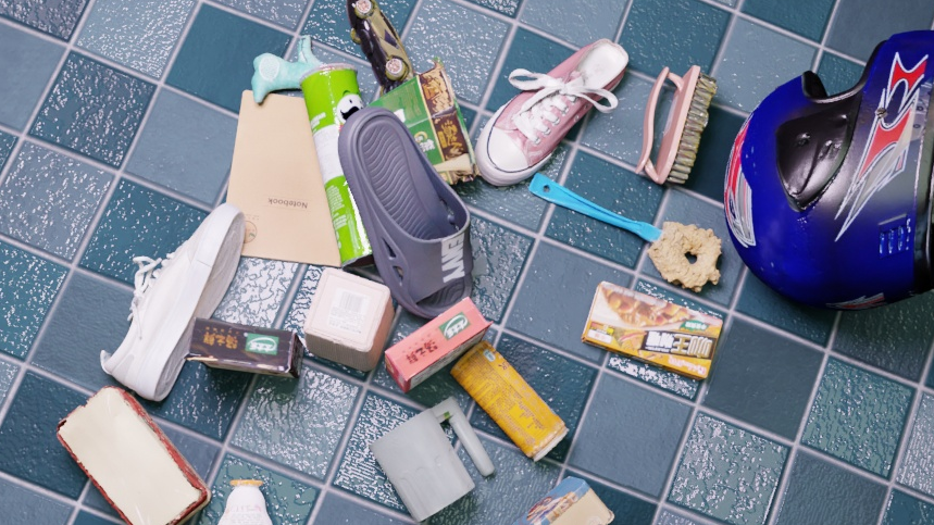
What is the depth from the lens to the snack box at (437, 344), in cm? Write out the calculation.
Opposite edges: (390, 375), (481, 315)
Physical size parallel to the image plane ~ 12.3 cm
Apparent size = sqrt((481 - 390)**2 + (375 - 315)**2) = 109 px
Focal length ~ 1000 px
Depth = focal length * physical size / apparent size = 1000 * 12.3 / 109 = 112.8 cm
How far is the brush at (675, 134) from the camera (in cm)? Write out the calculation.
Opposite edges: (693, 65), (658, 184)
Physical size parallel to the image plane ~ 15.2 cm
Apparent size = sqrt((693 - 658)**2 + (184 - 65)**2) = 124 px
Depth = focal length * physical size / apparent size = 1000 * 15.2 / 124 = 122.6 cm
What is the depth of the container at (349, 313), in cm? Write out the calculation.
Opposite edges: (363, 277), (334, 362)
Physical size parallel to the image plane ~ 10.2 cm
Apparent size = sqrt((363 - 334)**2 + (362 - 277)**2) = 90 px
Depth = focal length * physical size / apparent size = 1000 * 10.2 / 90 = 113.3 cm
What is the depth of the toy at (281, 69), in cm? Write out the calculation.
Opposite edges: (253, 96), (325, 64)
Physical size parallel to the image plane ~ 9.6 cm
Apparent size = sqrt((325 - 253)**2 + (96 - 64)**2) = 79 px
Depth = focal length * physical size / apparent size = 1000 * 9.6 / 79 = 121.5 cm
